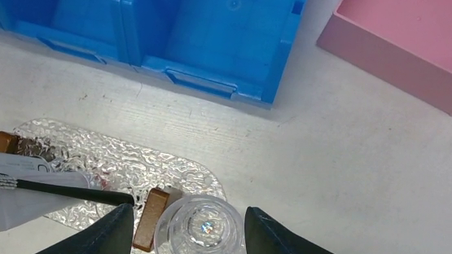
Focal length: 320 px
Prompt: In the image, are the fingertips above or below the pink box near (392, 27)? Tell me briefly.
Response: The fingertips appear below the pink box near (392, 27) in the image.

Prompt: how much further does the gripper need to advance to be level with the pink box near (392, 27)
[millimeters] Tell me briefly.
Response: I'd say 263 mm.

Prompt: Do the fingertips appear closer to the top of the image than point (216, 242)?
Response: Yes.

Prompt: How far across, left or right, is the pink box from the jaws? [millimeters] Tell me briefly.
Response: Probably 220 mm to the right.

